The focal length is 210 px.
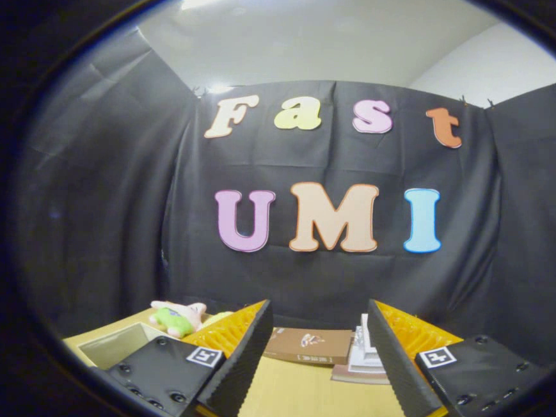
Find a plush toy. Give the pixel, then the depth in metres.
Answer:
[178, 315], 0.571 metres

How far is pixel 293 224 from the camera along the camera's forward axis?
2.992 ft

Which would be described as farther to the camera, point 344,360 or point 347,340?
point 347,340

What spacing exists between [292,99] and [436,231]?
1.067 m

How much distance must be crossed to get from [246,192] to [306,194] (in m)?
0.291

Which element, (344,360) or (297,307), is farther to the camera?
(297,307)

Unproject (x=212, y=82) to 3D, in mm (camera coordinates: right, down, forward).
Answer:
(-601, -1145, 1325)

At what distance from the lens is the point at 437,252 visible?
0.693 meters

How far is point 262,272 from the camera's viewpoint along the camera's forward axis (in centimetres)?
92.8

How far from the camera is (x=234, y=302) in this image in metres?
0.951

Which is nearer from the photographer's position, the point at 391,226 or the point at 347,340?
the point at 347,340

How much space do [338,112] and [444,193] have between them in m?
0.694

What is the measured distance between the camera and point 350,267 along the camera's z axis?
813 millimetres

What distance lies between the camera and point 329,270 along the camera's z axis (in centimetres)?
83.9

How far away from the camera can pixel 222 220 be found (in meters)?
1.021

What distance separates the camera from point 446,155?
0.740 meters

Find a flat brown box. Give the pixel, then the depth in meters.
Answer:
(308,345), 0.475 meters

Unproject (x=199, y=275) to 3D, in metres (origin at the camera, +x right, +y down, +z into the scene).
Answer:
(-0.437, 0.390, 1.023)

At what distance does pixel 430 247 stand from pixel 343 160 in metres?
0.597

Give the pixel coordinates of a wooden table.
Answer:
[298, 401]
